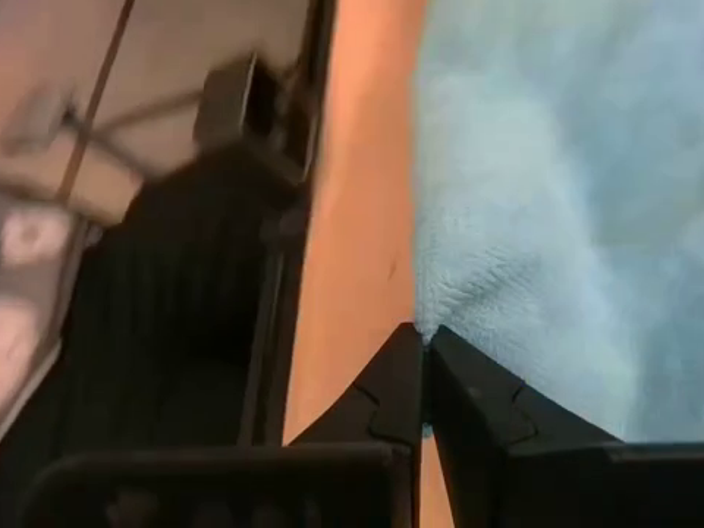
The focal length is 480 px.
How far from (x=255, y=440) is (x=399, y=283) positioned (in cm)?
8.3

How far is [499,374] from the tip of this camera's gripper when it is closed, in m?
0.031

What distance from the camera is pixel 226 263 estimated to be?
9.30 inches

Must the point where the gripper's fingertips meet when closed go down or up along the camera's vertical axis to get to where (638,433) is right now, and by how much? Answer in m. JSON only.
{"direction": "down", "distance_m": 0.025}

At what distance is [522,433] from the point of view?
5.9cm

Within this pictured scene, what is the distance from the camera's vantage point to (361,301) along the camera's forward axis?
189mm

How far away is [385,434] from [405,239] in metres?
0.135

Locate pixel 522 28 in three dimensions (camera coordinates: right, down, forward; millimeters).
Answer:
(68, -93, 183)

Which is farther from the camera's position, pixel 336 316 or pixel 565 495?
pixel 336 316

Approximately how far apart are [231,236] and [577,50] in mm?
172

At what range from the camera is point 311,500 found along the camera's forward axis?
37mm

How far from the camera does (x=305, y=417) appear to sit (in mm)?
182

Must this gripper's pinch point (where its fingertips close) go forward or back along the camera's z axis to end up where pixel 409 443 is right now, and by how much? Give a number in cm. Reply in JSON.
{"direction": "back", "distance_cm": 5.0}

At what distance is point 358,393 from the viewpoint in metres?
0.072

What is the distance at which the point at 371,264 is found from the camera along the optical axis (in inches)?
7.63

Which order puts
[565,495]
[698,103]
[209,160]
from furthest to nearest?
[209,160] → [698,103] → [565,495]

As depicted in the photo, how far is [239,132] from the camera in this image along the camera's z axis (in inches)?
7.32

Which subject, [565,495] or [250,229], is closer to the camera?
[565,495]

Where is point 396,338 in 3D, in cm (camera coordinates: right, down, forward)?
(0.9, 1.5, 9.7)

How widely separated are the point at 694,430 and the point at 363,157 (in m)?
0.160

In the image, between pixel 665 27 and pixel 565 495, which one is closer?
pixel 565 495

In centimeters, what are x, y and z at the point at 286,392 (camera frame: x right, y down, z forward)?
(-2.5, 5.1, 19.1)

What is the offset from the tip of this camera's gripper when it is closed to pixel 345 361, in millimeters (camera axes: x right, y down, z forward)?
(-21, 19, 75)

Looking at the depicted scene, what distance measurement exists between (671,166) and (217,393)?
0.632 feet

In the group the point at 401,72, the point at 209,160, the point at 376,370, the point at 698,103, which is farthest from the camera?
the point at 401,72

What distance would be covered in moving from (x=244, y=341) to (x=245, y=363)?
0.010 meters

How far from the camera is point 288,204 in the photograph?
223mm
